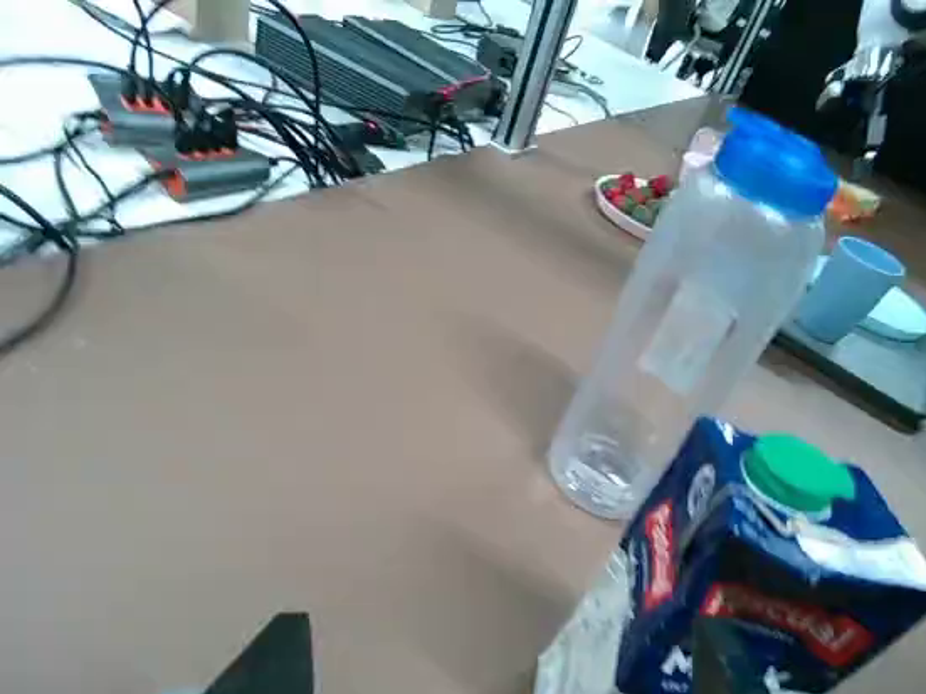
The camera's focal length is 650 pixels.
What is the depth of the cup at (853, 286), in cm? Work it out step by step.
Real size ~ 12.0 cm
Edge pixels: (821, 340), (878, 247)
Size in the image = sqrt((878 - 821)**2 + (340 - 247)**2) = 109 px
Distance = focal length * real size / size in the image = 650 * 12.0 / 109 = 71.6 cm
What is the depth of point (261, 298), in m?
0.502
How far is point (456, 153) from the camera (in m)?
0.847
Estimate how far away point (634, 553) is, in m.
0.258
